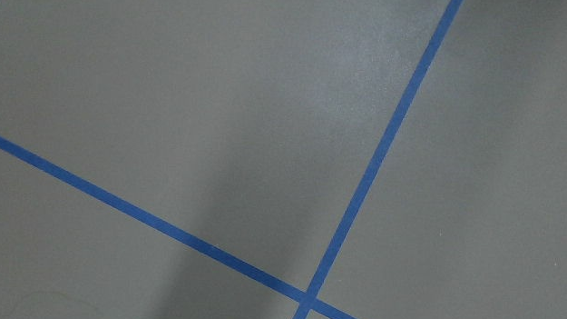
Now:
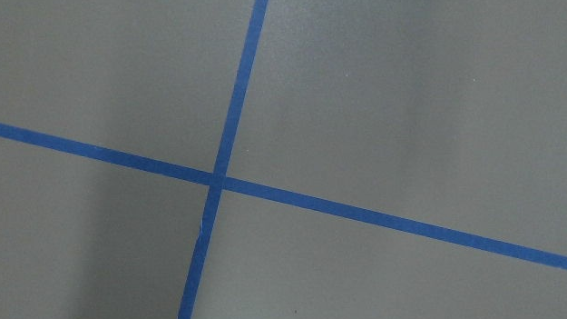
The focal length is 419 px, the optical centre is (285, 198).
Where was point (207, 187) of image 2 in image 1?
[297, 304]
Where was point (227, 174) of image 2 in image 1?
[317, 297]
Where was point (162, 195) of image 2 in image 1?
[257, 302]
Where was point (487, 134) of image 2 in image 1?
[561, 317]
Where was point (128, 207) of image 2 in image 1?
[226, 305]
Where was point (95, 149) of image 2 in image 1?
[211, 248]
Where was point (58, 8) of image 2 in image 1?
[210, 124]
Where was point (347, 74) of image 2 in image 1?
[442, 233]
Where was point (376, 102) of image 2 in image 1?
[463, 263]
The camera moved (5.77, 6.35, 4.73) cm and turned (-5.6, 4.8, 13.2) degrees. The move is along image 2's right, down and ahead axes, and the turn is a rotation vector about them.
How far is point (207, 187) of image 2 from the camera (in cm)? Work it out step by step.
Match in image 1: (297, 304)
Lens distortion: small
Corrected for the turn = (297, 304) rotated by (5.6, -4.8, -13.2) degrees = (281, 260)
Disparity in x = 281 - 207 = 74 px
Pixels from centre = 281 - 285 = -4 px
Depth = (focal length * move right - pixels from centre * move ahead) / disparity = (419 * 5.77 - (-4) * 4.73) / 74 = (2417.63 - (-18.92)) / 74 = 2436.55 / 74 = 32.9 cm
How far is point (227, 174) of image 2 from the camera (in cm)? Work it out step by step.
Match in image 1: (317, 297)
Lens distortion: small
Corrected for the turn = (317, 297) rotated by (5.6, -4.8, -13.2) degrees = (298, 249)
Disparity in y = 249 - 174 = 75 px
Pixels from centre = 249 - 198 = 51 px
Depth = (focal length * move down - pixels from centre * move ahead) / disparity = (419 * 6.35 - 51 * 4.73) / 75 = (2660.65 - 241.23) / 75 = 2419.42 / 75 = 32.3 cm
